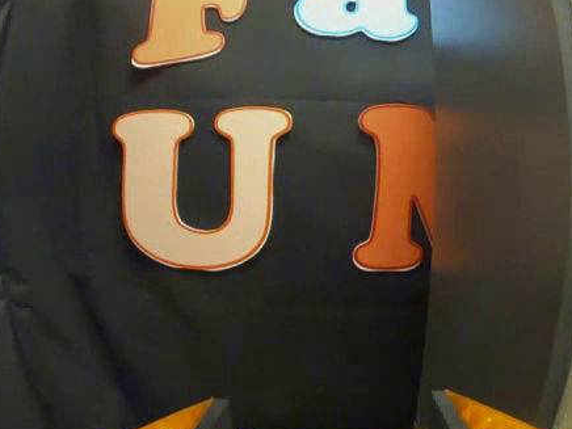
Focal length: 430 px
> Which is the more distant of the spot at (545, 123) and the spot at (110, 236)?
The spot at (110, 236) lies farther out.
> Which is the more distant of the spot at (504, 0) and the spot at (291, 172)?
The spot at (291, 172) lies farther out.
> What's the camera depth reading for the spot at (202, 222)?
Looks like 69.0cm.
